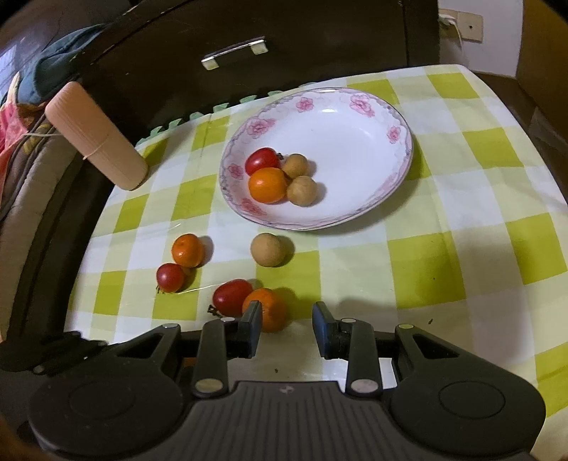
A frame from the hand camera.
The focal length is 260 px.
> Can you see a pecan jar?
no
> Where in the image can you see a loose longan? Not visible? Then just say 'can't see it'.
x=268, y=254
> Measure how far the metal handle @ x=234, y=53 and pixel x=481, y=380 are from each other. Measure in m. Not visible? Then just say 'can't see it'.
0.382 m
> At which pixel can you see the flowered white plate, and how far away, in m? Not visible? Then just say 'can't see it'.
x=355, y=134, 0.248 m
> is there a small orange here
yes
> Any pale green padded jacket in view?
no
